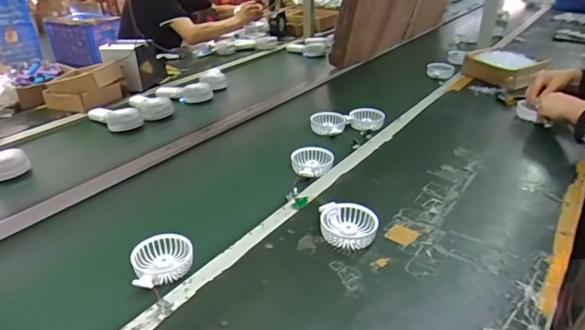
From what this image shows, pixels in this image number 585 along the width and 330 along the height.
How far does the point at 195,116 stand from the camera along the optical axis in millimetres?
1262

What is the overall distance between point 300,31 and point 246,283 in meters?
1.67

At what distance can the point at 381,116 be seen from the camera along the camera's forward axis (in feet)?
3.64

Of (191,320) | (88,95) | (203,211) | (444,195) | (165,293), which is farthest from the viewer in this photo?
(88,95)

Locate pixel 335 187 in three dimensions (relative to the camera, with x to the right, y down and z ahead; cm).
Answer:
(7.9, 4.1, 79.3)

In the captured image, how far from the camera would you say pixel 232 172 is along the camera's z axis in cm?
114.7

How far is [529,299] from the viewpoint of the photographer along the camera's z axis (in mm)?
594

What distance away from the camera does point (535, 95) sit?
114.0 centimetres

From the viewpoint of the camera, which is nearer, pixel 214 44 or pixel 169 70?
pixel 169 70

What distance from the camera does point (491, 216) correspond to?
79.9 centimetres

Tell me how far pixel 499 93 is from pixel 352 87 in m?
0.55

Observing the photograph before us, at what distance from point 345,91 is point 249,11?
569mm

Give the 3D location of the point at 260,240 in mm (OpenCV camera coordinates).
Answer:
(-51, 120, 694)

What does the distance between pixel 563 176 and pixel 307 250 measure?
1.909 feet

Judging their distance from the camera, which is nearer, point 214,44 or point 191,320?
point 191,320

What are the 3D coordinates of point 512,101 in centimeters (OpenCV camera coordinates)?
(61.0, -17.6, 120.3)

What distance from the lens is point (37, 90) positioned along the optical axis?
124.1 centimetres

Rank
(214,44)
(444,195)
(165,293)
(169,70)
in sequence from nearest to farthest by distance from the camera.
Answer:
(165,293), (444,195), (169,70), (214,44)

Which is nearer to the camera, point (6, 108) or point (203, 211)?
point (203, 211)

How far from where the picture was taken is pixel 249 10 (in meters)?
1.87

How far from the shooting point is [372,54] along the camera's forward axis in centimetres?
166.5

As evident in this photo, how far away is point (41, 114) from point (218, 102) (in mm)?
510

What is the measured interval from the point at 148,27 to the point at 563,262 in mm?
1790
